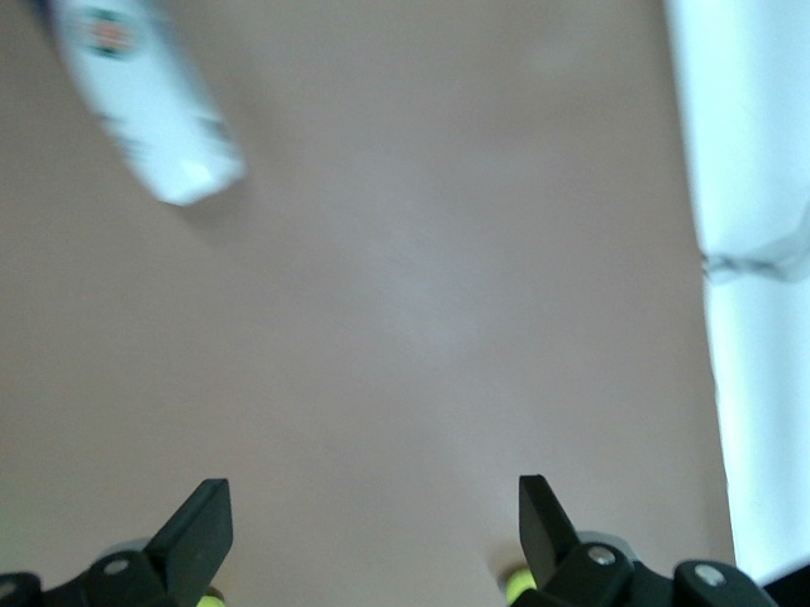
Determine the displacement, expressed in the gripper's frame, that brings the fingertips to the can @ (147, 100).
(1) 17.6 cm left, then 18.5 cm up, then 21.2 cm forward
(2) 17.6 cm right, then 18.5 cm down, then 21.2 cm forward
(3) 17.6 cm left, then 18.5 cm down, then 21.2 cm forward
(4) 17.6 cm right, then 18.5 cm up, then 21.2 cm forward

1

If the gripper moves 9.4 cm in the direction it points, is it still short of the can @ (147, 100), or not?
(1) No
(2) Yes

2

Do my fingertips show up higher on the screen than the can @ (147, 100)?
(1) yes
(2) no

2

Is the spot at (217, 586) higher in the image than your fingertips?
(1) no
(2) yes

1

